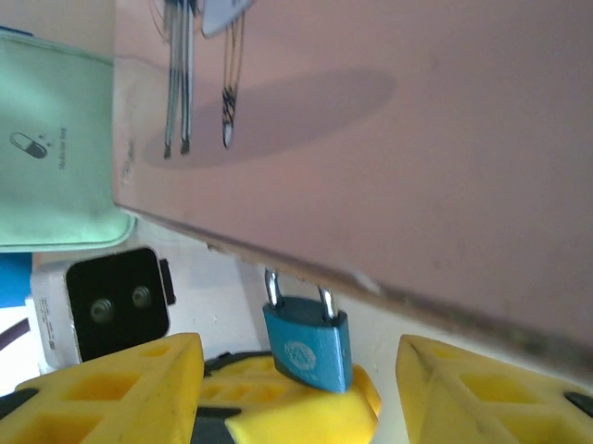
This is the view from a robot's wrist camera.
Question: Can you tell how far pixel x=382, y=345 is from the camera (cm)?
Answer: 14.6 cm

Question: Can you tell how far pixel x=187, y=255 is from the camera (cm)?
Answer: 34.6 cm

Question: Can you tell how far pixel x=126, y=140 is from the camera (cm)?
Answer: 14.8 cm

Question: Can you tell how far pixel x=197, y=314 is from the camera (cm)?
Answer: 32.3 cm

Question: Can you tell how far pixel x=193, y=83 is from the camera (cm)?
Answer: 8.2 cm

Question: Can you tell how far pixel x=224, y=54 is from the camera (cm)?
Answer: 6.8 cm

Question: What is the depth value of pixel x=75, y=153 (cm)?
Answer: 47.6 cm

